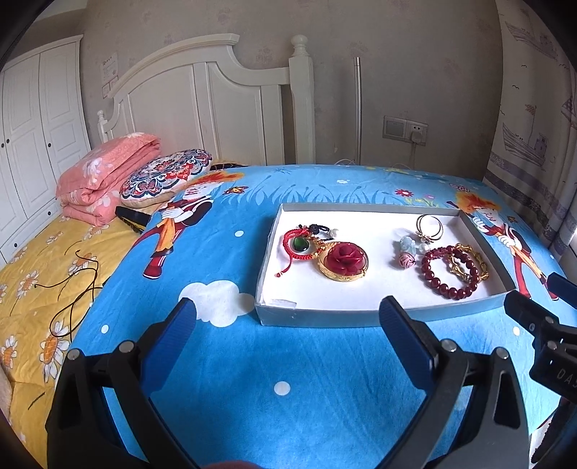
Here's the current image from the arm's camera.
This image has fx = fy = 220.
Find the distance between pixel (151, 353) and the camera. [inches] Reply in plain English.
2.4 inches.
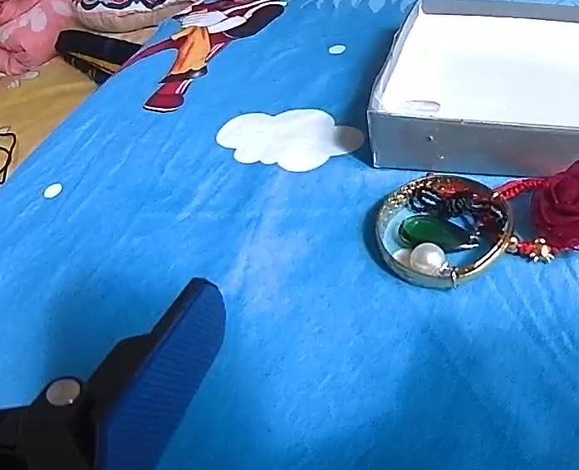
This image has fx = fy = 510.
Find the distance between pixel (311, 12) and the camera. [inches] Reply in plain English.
17.0 inches.
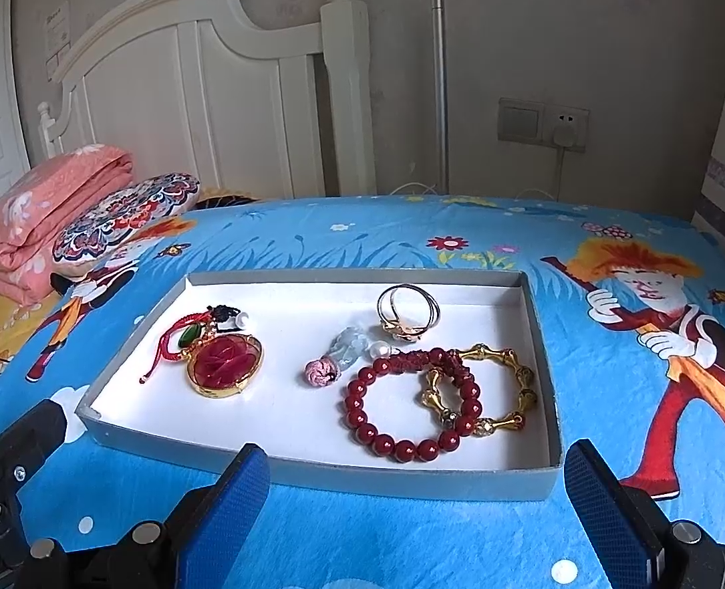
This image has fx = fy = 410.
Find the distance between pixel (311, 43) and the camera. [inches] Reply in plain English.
29.5 inches.
